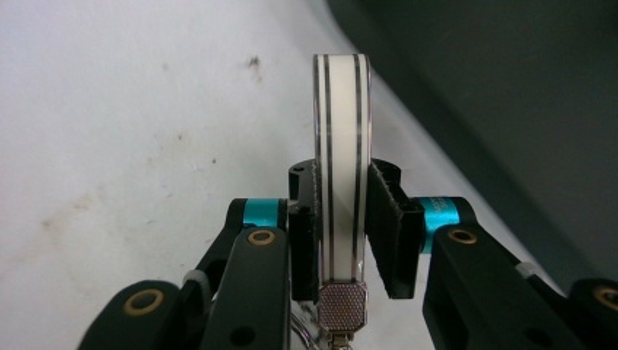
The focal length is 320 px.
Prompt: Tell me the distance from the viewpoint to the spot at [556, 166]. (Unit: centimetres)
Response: About 13.9 cm.

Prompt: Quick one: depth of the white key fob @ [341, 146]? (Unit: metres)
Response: About 0.091 m.

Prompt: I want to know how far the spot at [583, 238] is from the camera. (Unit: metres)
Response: About 0.133 m.

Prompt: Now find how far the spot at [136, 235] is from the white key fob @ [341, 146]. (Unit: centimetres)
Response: About 9.9 cm.

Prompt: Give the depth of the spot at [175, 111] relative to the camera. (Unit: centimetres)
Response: About 14.5 cm.

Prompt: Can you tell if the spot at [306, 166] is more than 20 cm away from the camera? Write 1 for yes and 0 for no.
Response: 0

